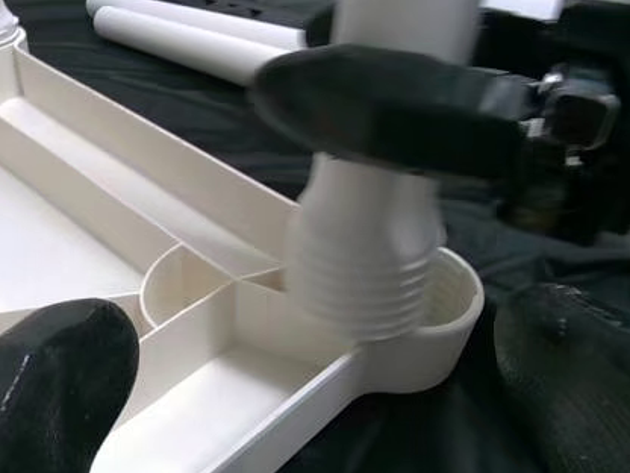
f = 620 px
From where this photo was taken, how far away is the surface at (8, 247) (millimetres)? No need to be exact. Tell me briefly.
I'd estimate 255 millimeters.

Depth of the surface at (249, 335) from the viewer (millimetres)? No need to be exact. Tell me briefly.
I'd say 212 millimeters.

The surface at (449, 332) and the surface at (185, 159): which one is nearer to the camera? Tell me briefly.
The surface at (449, 332) is in front.

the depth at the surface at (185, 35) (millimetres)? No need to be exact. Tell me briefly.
Estimated at 397 millimeters.

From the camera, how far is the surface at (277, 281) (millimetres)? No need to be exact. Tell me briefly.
Estimated at 212 millimeters.

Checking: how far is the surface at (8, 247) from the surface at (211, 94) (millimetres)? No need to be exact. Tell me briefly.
Around 181 millimeters, point to point.

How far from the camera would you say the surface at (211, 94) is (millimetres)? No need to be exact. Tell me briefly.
Somewhere near 395 millimeters.

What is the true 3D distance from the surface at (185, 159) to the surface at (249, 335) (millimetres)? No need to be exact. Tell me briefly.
Somewhere around 100 millimeters.

